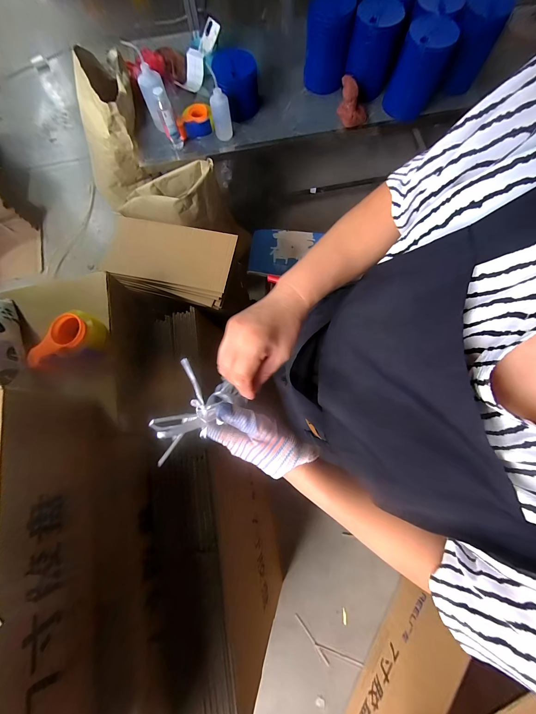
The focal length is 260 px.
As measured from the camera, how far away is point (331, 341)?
0.313m

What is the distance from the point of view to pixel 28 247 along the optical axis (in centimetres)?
162.1

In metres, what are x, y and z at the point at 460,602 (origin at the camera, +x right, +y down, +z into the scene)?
(0.171, 0.217, 0.234)

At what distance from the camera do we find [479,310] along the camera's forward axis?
6.98 inches

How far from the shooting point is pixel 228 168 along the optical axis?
1612mm

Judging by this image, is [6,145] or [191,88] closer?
[191,88]

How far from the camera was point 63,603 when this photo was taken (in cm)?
44.8

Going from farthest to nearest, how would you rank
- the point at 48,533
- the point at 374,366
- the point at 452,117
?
1. the point at 452,117
2. the point at 48,533
3. the point at 374,366

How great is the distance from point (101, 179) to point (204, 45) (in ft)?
2.592

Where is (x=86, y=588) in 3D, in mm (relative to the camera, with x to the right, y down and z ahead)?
(-336, 428, 490)

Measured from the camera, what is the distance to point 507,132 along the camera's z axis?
6.84 inches

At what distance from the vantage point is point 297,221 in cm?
163.9

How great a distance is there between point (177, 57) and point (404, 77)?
110.4 cm

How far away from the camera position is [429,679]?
0.845 m

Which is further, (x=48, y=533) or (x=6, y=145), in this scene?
(x=6, y=145)

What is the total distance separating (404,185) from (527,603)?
1.233ft

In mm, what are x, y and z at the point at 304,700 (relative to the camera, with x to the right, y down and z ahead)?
(146, 1367, 1052)

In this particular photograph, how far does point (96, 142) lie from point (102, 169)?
4.11 inches

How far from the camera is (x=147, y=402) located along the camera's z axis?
2.353 ft

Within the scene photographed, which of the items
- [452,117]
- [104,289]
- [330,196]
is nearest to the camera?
[104,289]

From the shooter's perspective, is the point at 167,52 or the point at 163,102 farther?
the point at 167,52

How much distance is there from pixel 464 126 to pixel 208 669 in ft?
3.374

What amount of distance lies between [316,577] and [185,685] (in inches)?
28.69
